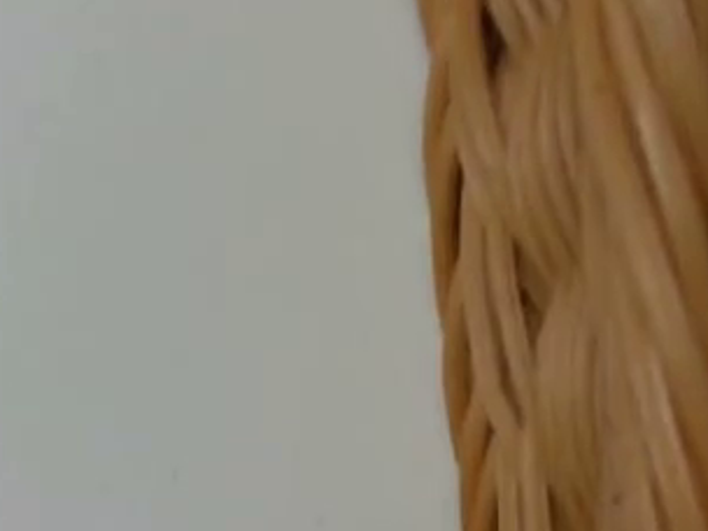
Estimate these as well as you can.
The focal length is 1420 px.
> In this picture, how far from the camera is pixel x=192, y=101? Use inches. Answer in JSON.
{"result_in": 6.5}
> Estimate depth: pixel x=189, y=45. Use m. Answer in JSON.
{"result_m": 0.166}
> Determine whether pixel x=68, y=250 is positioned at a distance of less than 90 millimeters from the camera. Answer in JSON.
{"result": false}
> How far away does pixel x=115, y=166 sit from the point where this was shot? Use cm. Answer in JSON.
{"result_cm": 15.9}
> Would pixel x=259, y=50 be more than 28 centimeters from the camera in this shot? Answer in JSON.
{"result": false}
